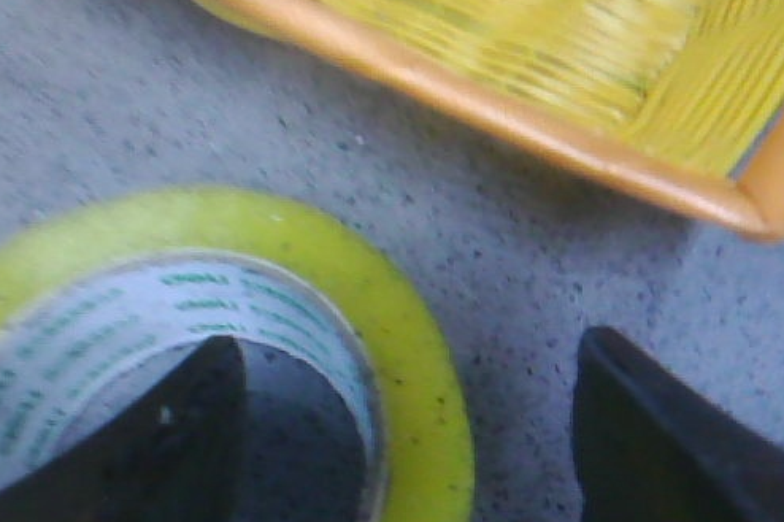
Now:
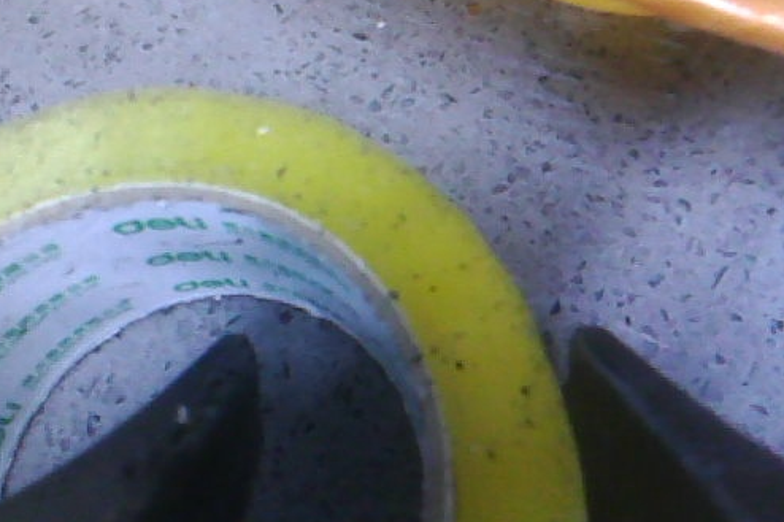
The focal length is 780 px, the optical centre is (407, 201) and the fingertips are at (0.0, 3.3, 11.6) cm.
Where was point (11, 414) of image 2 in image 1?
[57, 419]
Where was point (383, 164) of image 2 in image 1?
[356, 244]
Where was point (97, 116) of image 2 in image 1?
[161, 201]
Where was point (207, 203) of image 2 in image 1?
[232, 265]
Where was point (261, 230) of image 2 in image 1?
[267, 286]
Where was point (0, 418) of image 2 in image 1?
[50, 420]
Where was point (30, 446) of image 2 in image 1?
[65, 446]
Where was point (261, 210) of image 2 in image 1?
[269, 271]
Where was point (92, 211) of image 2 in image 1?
[152, 267]
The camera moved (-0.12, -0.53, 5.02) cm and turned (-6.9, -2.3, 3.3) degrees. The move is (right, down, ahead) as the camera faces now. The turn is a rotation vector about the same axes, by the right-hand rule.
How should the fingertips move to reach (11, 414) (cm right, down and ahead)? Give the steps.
Same point in image 1: (57, 419)
Lens distortion: small
Corrected for the turn = (57, 419) rotated by (6.9, 2.3, -3.3) degrees = (113, 336)
Parallax in x = 113 - 11 = 102 px
Pixels from centre = 113 - 407 = -294 px
Depth = (focal length * move right - pixels from centre * move ahead) / parallax = (780 * (-0.12) - (-294) * 5.02) / 102 = (-93.6 - (-1475.88)) / 102 = 1382.28 / 102 = 13.6 cm
Right of the camera = (x - centre x) * depth / focal length = (11 - 407) * 13.6 / 780 = -6.9 cm
Down from the camera = (y - centre y) * depth / focal length = (414 - 201) * 13.6 / 780 = 3.7 cm
From the fingertips = (right, down, depth) - fingertips = (-6.9, 3.7, 13.6) - (0.0, 3.3, 11.6) = (-6.9, 0.4, 2.0) cm
Between the fingers? no
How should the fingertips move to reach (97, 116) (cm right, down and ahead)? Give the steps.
Same point in image 1: (161, 201)
Lens distortion: small
Corrected for the turn = (161, 201) rotated by (6.9, 2.3, -3.3) degrees = (191, 120)
Parallax in x = 191 - 97 = 94 px
Pixels from centre = 191 - 407 = -216 px
Depth = (focal length * move right - pixels from centre * move ahead) / parallax = (780 * (-0.12) - (-216) * 5.02) / 94 = (-93.6 - (-1084.32)) / 94 = 990.72 / 94 = 10.5 cm
Right of the camera = (x - centre x) * depth / focal length = (97 - 407) * 10.5 / 780 = -4.2 cm
Down from the camera = (y - centre y) * depth / focal length = (116 - 201) * 10.5 / 780 = -1.1 cm
From the fingertips = (right, down, depth) - fingertips = (-4.2, -1.1, 10.5) - (0.0, 3.3, 11.6) = (-4.2, -4.4, -1.1) cm
Between the fingers? no
